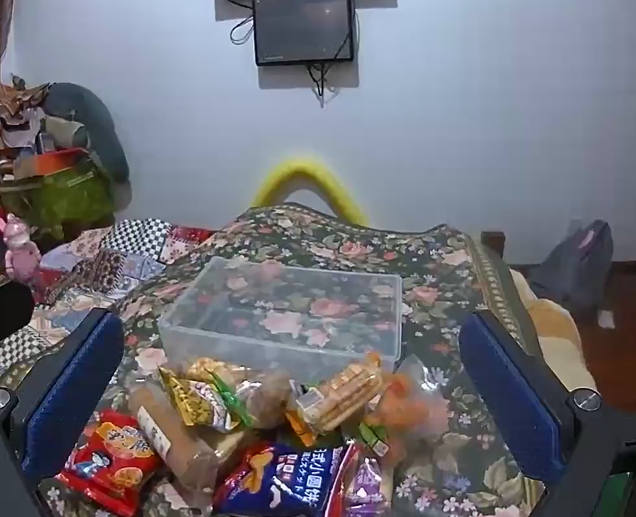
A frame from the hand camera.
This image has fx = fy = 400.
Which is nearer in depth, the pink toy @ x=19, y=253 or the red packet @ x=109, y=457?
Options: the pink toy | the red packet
the red packet
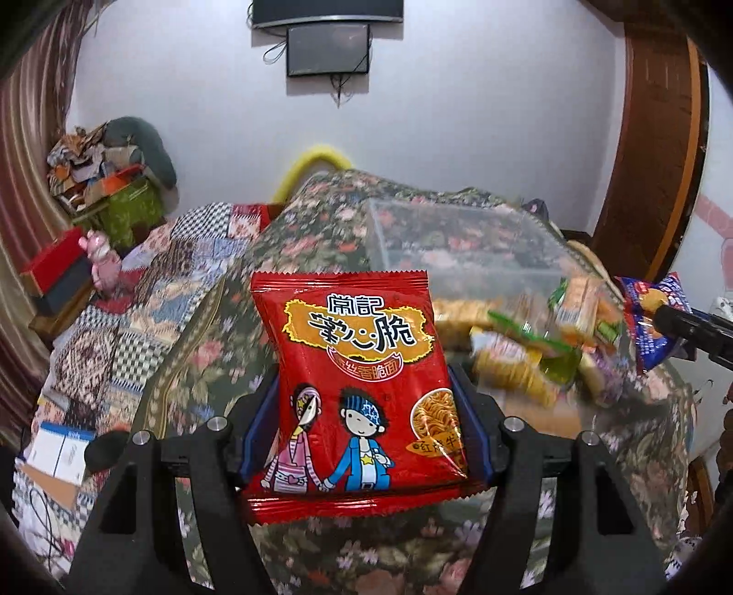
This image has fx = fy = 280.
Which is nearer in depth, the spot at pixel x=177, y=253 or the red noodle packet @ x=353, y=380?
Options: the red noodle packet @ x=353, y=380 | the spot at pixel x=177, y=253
the red noodle packet @ x=353, y=380
